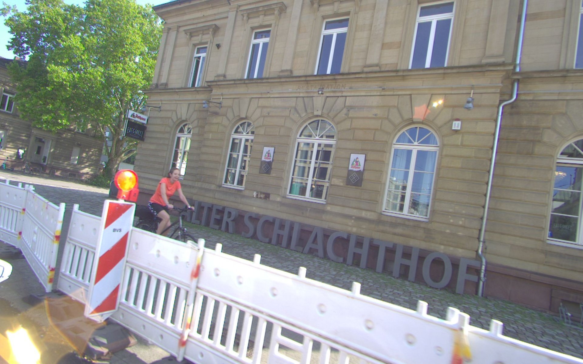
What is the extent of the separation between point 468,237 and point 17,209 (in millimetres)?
9607

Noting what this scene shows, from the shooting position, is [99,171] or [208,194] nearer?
[208,194]

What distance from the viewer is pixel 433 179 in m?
8.61

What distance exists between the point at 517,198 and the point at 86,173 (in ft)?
147

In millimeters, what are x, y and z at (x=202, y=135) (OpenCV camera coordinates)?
(-4145, -2433, 13765)

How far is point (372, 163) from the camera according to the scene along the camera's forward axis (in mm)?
9278

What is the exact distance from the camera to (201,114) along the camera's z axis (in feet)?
45.6

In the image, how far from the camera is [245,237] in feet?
34.6

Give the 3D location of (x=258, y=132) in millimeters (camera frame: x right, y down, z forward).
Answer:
(-1307, -2139, 11537)

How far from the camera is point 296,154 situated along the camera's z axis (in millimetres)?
11155

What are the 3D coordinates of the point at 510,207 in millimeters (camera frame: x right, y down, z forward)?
(5734, 431, 7891)

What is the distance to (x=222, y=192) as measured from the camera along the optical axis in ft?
39.6

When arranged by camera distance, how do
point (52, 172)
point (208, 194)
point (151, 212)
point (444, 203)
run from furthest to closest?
point (52, 172) > point (208, 194) > point (444, 203) > point (151, 212)

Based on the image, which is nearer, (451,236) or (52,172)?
(451,236)

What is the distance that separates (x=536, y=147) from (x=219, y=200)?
10336 millimetres

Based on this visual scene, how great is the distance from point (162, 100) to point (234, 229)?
8.52m

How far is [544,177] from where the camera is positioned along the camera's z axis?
301 inches

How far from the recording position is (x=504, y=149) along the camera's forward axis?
26.6 ft

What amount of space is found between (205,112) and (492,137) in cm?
1115

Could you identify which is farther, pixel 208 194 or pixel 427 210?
pixel 208 194

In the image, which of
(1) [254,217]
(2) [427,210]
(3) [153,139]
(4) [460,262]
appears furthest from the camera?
(3) [153,139]

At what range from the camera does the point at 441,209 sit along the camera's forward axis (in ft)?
27.0

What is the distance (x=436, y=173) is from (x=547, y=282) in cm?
359
